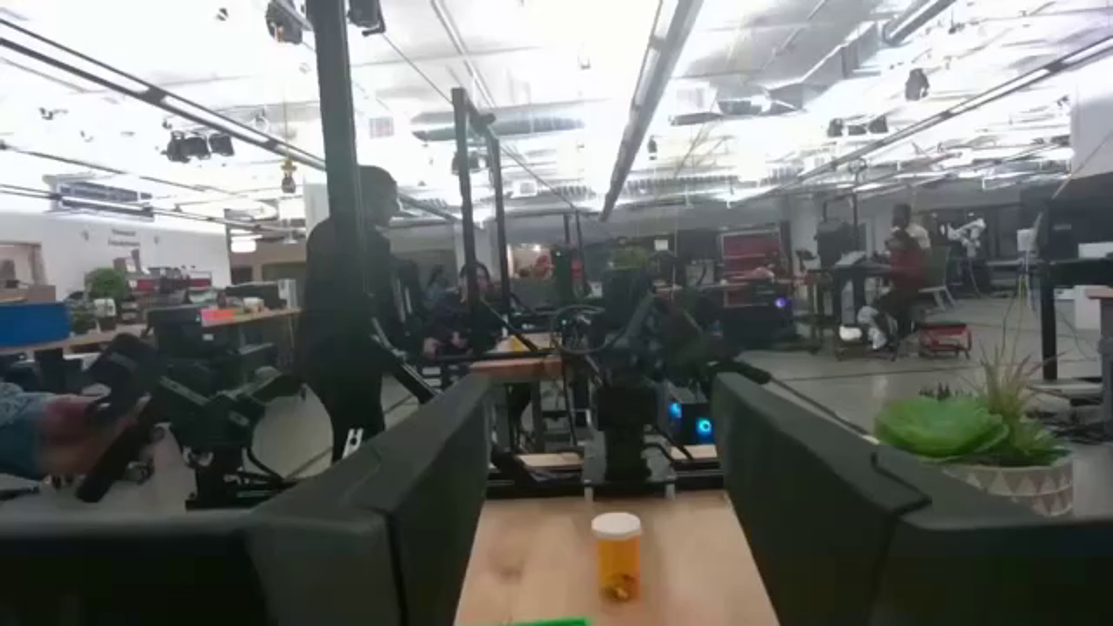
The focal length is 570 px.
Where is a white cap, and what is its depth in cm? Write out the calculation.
Position in the image: (616, 527)
Endpoints: (592, 526), (640, 526)
Size in the image = 640 - 592 = 48 px
Real size ~ 4.5 cm
Depth = focal length * real size / size in the image = 570 * 4.5 / 48 = 53.4 cm
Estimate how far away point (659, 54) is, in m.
3.745
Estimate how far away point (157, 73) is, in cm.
369.1
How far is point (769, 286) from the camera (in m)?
4.972
